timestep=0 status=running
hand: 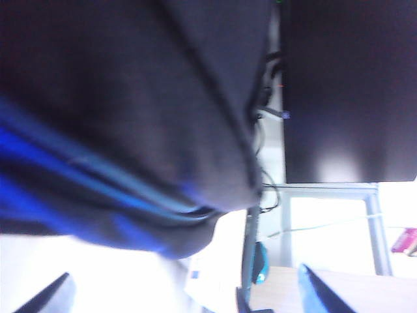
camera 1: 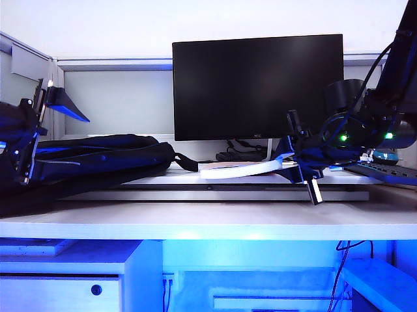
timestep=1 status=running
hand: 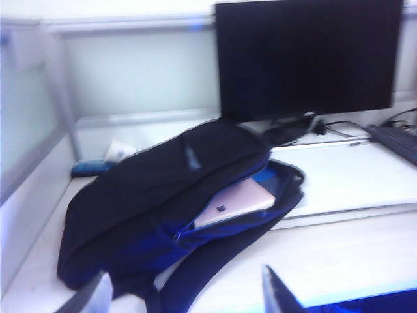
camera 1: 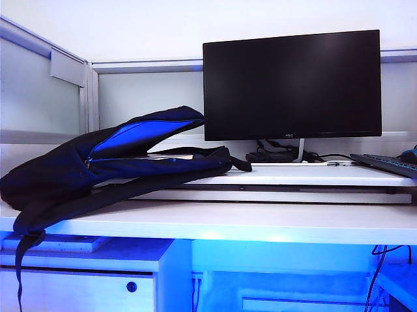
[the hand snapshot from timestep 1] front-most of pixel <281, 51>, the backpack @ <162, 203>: The backpack @ <162, 203>
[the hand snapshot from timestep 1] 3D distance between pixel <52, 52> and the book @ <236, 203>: 64.3 cm
